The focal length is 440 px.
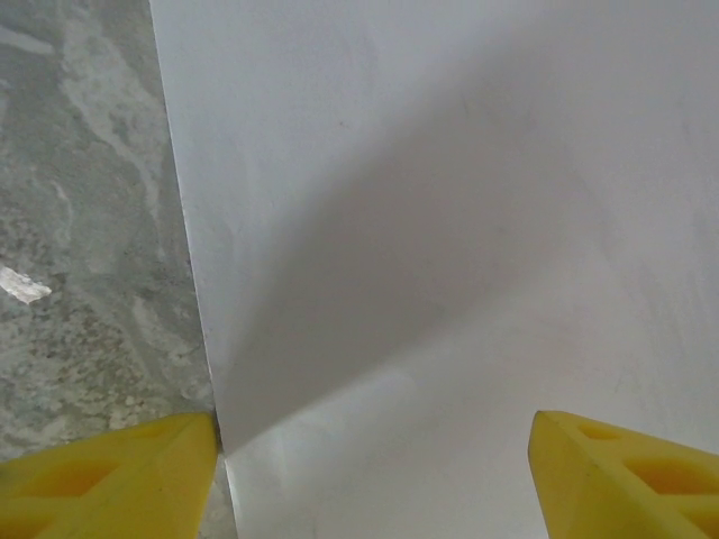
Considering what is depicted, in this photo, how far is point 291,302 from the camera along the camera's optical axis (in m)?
0.092

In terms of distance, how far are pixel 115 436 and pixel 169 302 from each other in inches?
0.98

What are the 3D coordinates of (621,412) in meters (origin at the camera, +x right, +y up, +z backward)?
(0.078, -0.043, -0.132)

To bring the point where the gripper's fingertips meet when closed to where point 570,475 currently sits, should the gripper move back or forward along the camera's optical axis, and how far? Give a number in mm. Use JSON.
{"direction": "back", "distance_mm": 18}

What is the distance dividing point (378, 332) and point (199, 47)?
0.216 feet

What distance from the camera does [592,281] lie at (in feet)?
0.381

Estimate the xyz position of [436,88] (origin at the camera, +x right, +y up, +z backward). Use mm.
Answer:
(15, 38, -91)

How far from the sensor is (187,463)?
0.081 m

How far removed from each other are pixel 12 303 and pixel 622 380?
0.150m

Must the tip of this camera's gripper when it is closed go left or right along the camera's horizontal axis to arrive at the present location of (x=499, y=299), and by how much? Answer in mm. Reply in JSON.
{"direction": "right", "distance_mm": 32}

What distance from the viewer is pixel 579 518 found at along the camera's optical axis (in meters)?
0.072

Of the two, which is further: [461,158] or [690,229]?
[690,229]

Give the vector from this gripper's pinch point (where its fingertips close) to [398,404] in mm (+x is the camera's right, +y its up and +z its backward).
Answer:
(7, 3, -13)

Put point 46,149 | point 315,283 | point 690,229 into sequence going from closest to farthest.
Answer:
point 46,149, point 315,283, point 690,229

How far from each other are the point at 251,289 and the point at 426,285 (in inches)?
1.53

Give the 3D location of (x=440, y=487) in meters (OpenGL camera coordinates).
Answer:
(0.020, -0.058, -0.117)

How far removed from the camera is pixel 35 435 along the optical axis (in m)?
0.082

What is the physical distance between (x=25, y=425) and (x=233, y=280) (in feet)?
0.152

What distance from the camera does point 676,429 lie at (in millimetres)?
143

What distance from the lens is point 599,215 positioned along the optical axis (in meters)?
0.112

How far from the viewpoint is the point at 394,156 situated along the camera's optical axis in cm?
9.1

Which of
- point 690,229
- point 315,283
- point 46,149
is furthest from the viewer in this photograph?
point 690,229

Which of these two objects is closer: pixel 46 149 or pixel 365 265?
pixel 46 149

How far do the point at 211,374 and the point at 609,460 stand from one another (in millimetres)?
73

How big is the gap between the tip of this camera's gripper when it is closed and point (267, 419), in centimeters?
2.3

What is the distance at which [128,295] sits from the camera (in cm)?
8.1

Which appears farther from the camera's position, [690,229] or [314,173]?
[690,229]
